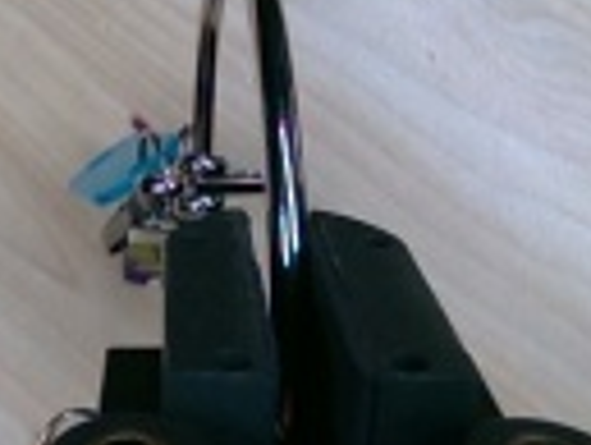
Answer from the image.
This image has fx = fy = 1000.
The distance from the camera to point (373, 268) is 10 cm.
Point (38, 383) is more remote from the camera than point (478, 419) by 21 cm.
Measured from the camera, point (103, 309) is 29 cm away.
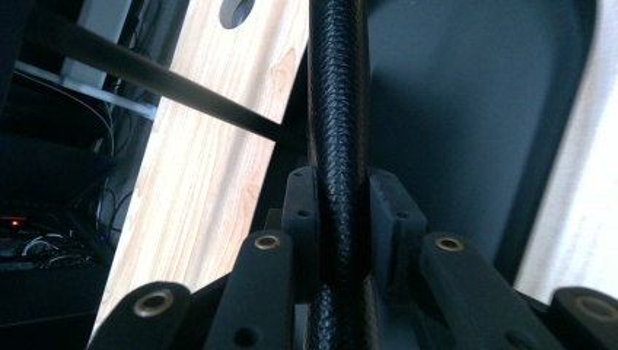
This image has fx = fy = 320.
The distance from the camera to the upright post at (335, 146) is 10 cm.
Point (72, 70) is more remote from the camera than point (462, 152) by 102 cm.
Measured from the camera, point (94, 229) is 143 cm away.
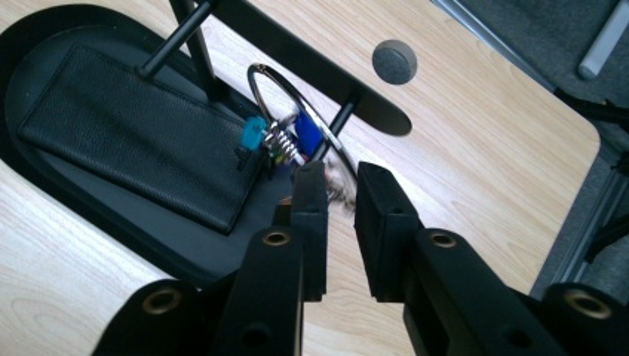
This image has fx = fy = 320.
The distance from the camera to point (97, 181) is 28 cm.
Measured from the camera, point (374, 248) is 8 cm away.
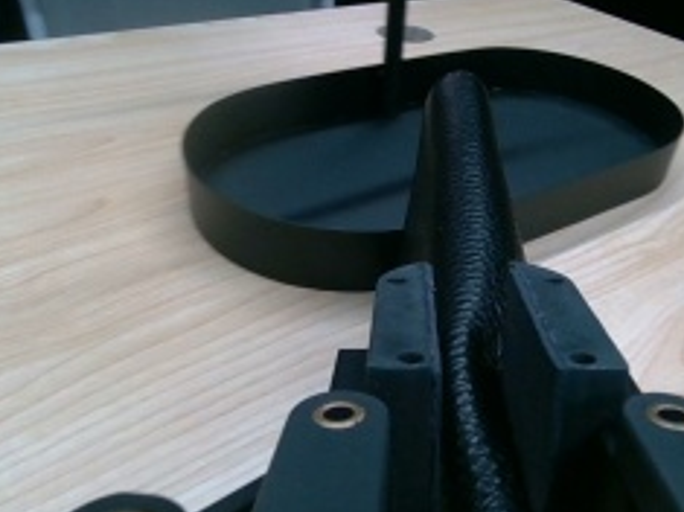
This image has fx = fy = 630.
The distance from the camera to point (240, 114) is 35 cm.
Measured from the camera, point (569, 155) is 37 cm away.
